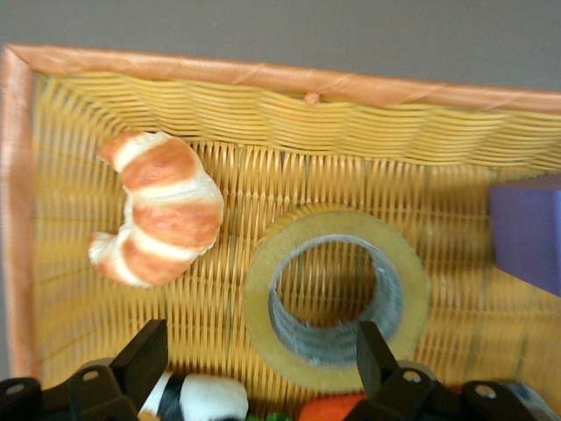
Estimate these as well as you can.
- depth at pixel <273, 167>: 0.242 metres
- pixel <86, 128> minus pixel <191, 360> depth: -0.047 metres
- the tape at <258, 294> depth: 0.201 metres
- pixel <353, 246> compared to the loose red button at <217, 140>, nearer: no loose red button in view
